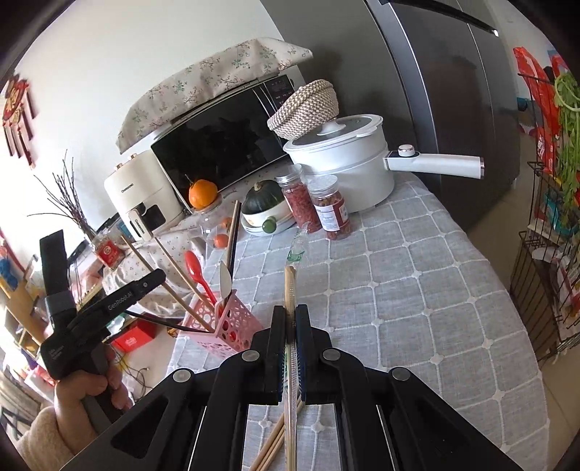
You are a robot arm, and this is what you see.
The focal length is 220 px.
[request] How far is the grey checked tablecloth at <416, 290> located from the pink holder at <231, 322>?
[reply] 26.4 cm
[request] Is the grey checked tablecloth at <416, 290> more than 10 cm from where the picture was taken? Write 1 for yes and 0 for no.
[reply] 1
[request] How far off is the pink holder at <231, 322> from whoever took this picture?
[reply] 28.2 cm
